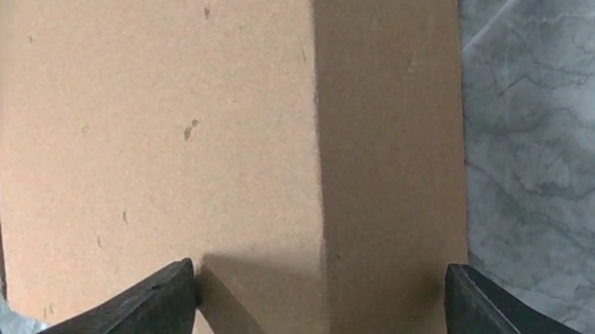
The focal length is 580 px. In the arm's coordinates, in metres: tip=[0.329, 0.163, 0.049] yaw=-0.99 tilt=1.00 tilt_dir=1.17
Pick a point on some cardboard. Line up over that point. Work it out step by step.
Cardboard: at (219, 35)
Where the gripper would land: (322, 276)
Gap right in the picture: about -0.012 m
Gap up in the picture: about 0.060 m
Picture right, in the arm's axes = (cos(yaw), sin(yaw)) = (cos(-0.99), sin(-0.99)) = (0.549, -0.836)
Picture up, in the arm's axes = (-sin(yaw), cos(yaw)) = (0.836, 0.549)
Move = gap right * picture right + gap up * picture up = -0.012 * (0.549, -0.836) + 0.060 * (0.836, 0.549) = (0.044, 0.043) m
New position = tip + move = (0.329, 0.163) + (0.044, 0.043) = (0.373, 0.206) m
Length of the move = sqrt(0.044^2 + 0.043^2) = 0.062 m
Lined up before moving (within 0.02 m)? 0.062 >= 0.02, so no
